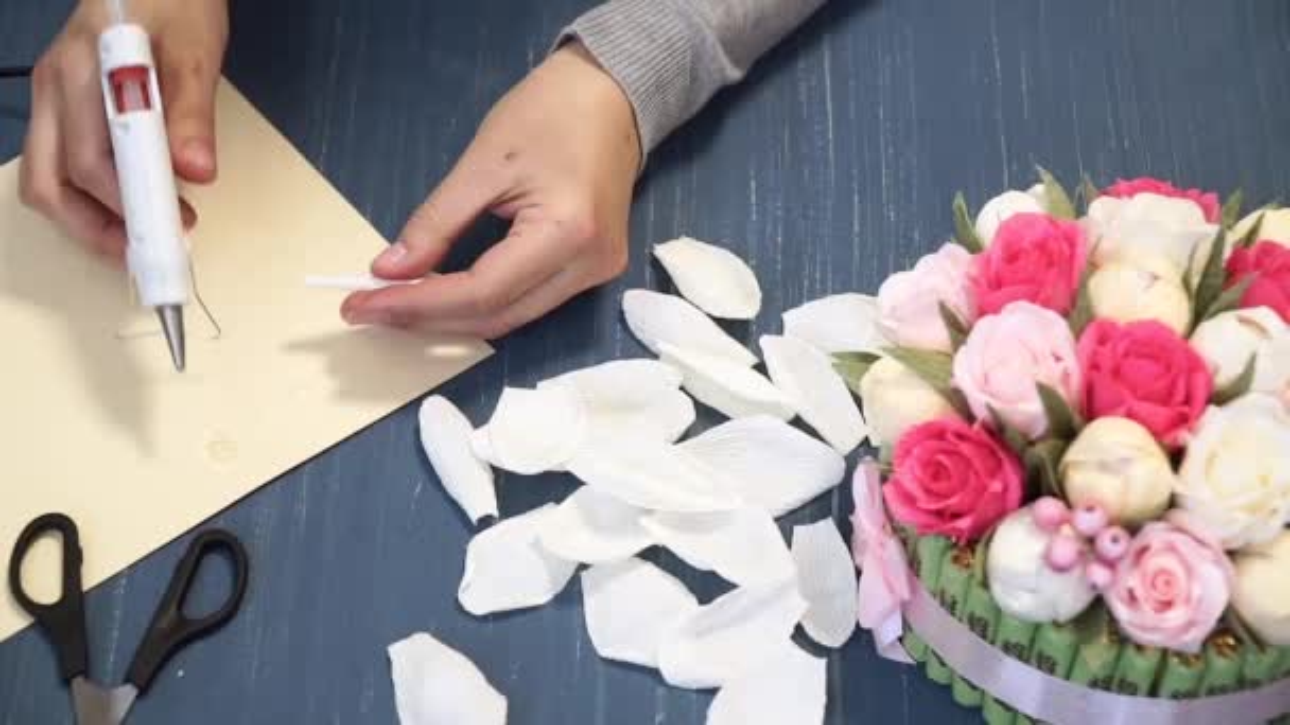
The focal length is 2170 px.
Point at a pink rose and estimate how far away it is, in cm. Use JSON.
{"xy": [953, 480], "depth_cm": 80.6}
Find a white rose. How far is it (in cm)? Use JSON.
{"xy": [1146, 230], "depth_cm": 84.3}
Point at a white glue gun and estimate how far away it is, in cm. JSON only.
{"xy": [145, 181], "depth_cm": 90.7}
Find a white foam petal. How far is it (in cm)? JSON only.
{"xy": [766, 461], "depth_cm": 95.1}
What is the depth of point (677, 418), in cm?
96.6
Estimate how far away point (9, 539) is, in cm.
93.0
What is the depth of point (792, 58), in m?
1.12
